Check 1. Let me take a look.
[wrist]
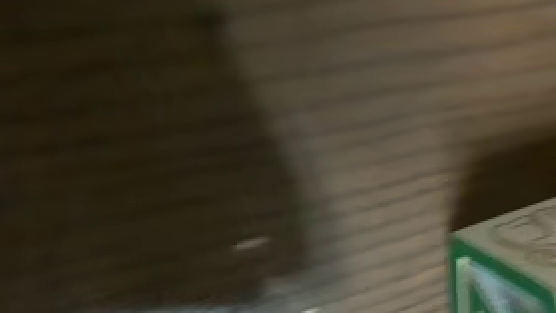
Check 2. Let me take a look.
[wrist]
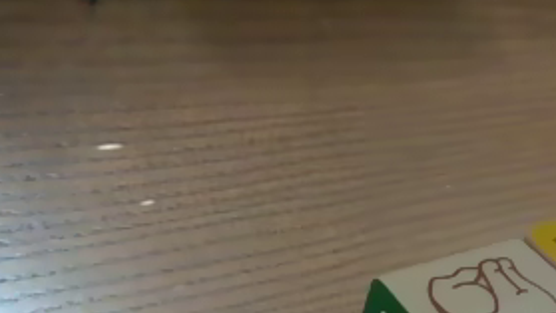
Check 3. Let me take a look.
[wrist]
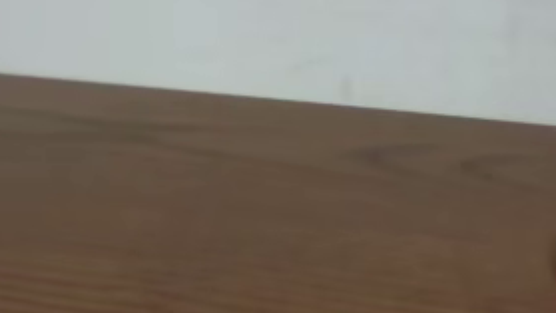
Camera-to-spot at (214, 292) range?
The spot at (214, 292) lies at roughly 38.2 cm from the camera.
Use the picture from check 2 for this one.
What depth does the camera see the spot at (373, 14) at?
The distance from the camera to the spot at (373, 14) is 20.0 cm.
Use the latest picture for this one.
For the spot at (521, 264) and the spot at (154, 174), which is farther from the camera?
From the camera's viewpoint, the farther of the spot at (521, 264) and the spot at (154, 174) is the spot at (154, 174).
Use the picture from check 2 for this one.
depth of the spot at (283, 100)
The spot at (283, 100) sits 19.0 cm from the camera.
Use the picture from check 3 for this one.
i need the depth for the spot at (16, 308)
The estimated depth of the spot at (16, 308) from the camera is 37.3 cm.
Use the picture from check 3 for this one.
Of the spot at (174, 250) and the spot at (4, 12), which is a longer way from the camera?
As for the spot at (174, 250) and the spot at (4, 12), the farther away is the spot at (4, 12).
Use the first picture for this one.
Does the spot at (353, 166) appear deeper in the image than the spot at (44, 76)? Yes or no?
yes
